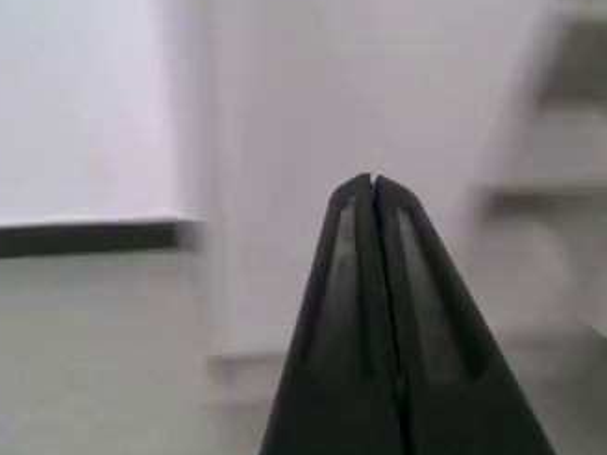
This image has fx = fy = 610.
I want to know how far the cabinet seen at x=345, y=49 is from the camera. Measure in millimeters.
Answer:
454 millimeters.
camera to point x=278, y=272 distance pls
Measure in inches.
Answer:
23.8 inches.
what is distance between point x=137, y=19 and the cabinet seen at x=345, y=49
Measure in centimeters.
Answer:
36.5 centimeters.
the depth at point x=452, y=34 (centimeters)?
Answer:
46.4 centimeters.
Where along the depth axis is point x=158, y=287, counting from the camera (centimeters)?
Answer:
101.0 centimeters.
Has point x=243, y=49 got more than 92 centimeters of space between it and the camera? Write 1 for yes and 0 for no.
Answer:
0
